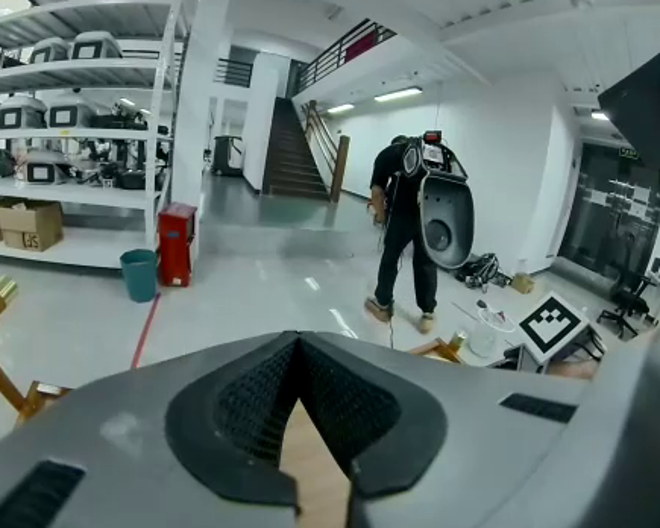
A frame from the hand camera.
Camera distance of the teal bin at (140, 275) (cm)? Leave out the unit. 108
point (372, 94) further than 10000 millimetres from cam no
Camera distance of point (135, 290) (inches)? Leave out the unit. 43
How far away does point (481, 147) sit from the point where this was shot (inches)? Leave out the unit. 110
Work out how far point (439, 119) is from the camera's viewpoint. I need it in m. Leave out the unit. 3.30
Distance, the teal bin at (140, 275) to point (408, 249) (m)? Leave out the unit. 2.89
